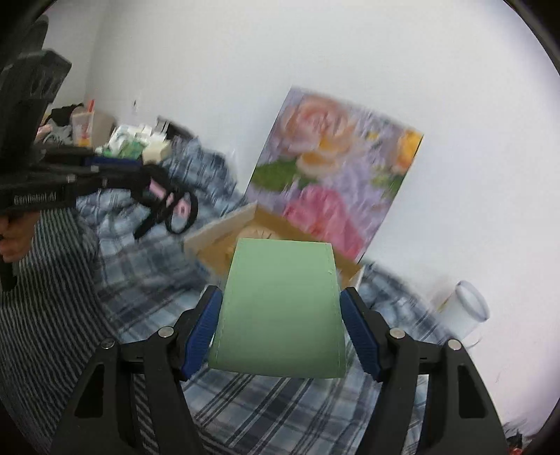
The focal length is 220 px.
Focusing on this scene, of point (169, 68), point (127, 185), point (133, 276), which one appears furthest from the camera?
point (169, 68)

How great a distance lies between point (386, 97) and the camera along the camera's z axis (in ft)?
1.059

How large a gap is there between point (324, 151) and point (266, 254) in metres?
0.321

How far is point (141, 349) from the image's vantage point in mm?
63

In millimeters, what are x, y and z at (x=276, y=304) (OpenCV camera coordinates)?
(-1, 39, 114)

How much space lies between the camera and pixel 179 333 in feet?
0.238

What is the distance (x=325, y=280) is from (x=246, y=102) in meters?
0.523

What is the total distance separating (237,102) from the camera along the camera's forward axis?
49.2 cm

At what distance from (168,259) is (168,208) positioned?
7.95 inches

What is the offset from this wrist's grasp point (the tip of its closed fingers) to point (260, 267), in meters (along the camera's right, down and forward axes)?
(-0.012, -0.015, 0.004)

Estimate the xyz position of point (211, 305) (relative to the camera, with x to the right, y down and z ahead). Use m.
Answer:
(-0.032, 0.035, 0.097)

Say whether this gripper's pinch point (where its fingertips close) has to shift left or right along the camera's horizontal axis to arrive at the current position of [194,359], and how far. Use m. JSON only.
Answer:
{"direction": "left", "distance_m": 0.034}

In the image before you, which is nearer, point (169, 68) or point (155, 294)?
point (155, 294)

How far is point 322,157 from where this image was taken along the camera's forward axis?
0.398 metres

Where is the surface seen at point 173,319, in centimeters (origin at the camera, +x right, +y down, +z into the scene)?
(-13.1, 10.6, 23.1)

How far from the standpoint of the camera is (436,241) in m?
0.374

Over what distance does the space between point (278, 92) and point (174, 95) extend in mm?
447

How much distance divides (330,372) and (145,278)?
267mm

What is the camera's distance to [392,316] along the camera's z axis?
28.5cm

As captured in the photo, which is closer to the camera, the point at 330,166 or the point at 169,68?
the point at 330,166

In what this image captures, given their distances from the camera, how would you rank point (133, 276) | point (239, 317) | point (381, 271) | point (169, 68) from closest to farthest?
point (239, 317) < point (133, 276) < point (381, 271) < point (169, 68)

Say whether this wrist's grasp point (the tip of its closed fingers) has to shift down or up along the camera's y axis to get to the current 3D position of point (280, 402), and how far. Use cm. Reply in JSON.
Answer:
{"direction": "down", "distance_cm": 14.8}

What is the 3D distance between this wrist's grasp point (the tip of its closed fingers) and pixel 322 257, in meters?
0.036

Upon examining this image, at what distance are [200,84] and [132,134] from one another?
0.261 meters

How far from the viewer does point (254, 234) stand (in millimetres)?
376

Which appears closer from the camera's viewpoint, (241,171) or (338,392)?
(338,392)

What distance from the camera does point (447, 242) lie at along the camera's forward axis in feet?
1.180
